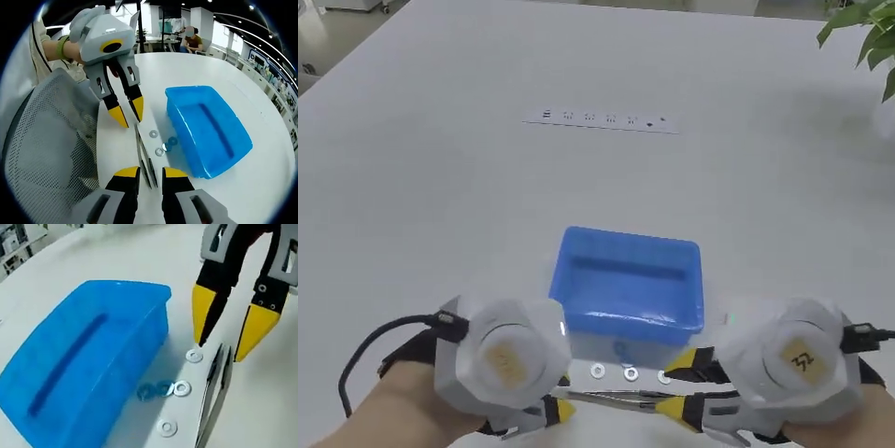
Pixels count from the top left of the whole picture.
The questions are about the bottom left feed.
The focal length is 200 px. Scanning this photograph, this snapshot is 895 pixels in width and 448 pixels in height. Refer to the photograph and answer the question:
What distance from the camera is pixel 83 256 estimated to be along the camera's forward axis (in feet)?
1.658

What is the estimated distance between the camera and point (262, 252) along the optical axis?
349 millimetres

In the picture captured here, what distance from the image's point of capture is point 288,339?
0.172 m

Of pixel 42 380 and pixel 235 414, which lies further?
pixel 42 380

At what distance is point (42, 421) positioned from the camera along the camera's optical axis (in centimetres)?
16.2

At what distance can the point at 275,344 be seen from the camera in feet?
0.562

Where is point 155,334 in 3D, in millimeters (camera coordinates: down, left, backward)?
(-2, -6, -180)

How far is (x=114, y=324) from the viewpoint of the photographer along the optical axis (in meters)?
0.237

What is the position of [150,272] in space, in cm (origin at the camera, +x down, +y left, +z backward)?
(-11.1, 0.2, -32.9)

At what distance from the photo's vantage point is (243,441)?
115mm

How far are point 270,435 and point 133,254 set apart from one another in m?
0.422

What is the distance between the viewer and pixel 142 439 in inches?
5.35

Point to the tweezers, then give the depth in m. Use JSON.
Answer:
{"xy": [210, 404], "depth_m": 0.143}

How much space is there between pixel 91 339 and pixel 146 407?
4.44 inches

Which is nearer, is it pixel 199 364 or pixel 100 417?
pixel 100 417

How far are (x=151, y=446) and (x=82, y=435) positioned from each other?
0.054 meters

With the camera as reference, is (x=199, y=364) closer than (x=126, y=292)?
Yes

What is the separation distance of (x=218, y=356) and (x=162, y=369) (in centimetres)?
5.5
